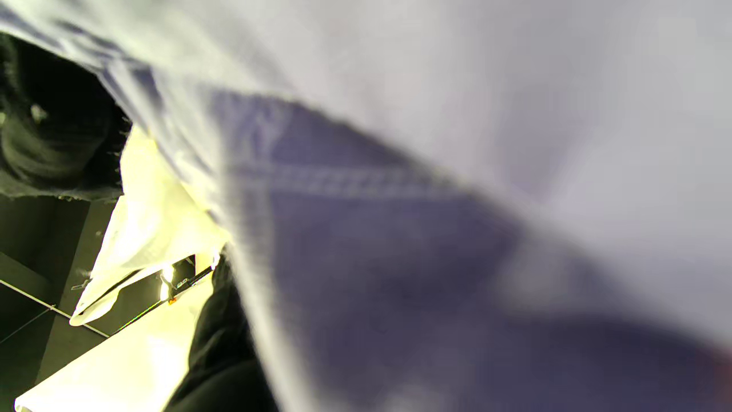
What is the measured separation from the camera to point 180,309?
89.6cm

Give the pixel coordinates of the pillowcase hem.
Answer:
(400,257)

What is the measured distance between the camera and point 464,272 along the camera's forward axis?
65 millimetres

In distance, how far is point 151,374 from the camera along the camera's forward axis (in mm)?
803

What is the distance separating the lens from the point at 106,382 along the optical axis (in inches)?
32.75

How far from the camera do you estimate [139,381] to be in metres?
0.805
